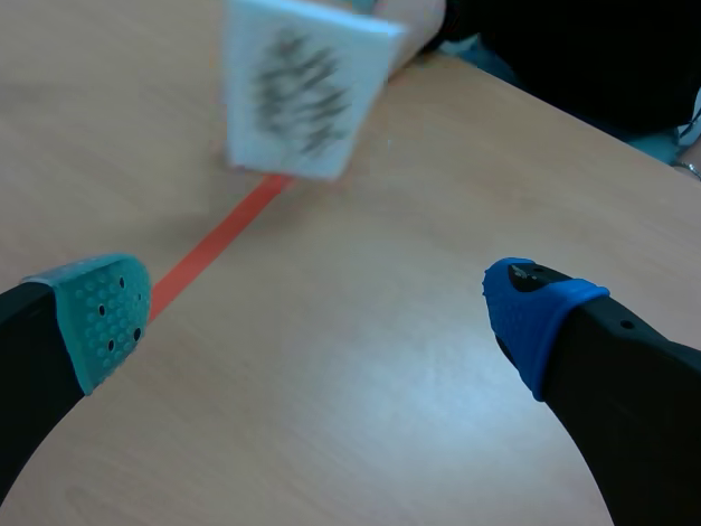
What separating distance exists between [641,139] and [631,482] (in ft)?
3.052

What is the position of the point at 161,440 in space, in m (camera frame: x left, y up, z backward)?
(0.126, -0.119, -0.292)

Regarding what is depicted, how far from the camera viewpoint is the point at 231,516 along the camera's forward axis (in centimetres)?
27.7

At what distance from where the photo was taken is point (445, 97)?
53.5cm

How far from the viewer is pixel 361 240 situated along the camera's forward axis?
0.403 meters

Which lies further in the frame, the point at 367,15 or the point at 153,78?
the point at 367,15

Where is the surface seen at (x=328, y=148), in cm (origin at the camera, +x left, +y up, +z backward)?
(1.7, 8.8, -33.6)

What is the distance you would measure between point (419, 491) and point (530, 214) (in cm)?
29.7

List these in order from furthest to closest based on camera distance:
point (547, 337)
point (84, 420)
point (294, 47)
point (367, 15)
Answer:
point (367, 15) > point (84, 420) > point (294, 47) > point (547, 337)

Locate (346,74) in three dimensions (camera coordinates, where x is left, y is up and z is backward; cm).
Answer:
(0.3, 12.3, -28.4)

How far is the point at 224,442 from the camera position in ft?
0.978

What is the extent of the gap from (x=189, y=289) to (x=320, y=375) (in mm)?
125

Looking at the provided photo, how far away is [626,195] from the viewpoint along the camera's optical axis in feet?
1.636

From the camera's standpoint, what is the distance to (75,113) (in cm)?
42.7

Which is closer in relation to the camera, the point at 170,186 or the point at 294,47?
the point at 294,47

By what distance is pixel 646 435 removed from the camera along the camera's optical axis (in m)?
0.069

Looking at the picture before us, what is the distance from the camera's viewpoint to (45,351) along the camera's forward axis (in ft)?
0.277

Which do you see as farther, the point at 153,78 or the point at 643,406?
the point at 153,78

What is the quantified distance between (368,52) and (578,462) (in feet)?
1.096

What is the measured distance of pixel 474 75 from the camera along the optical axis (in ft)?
1.870

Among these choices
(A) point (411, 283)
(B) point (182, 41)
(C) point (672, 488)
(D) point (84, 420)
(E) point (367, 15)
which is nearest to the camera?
(C) point (672, 488)

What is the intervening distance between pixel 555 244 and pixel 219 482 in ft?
1.215

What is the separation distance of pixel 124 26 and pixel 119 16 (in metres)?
0.021
